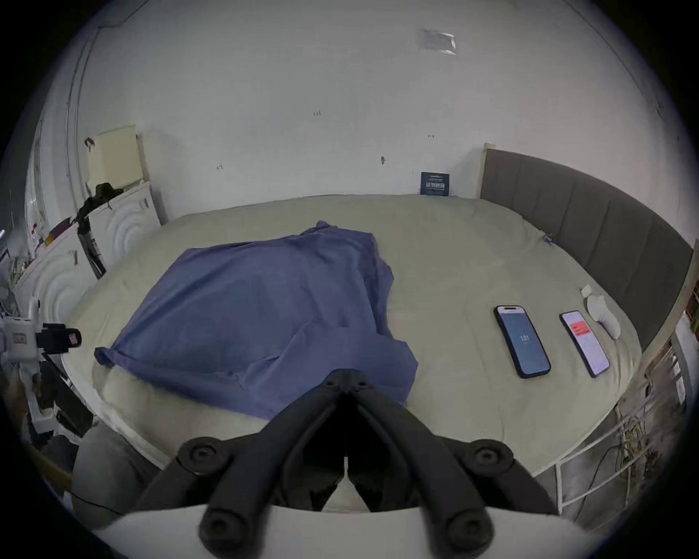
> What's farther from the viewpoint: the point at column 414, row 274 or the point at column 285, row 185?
the point at column 285, row 185
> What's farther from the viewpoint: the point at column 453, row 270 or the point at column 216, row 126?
the point at column 216, row 126
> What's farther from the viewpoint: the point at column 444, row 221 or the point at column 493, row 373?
the point at column 444, row 221
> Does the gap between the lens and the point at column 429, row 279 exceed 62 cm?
no
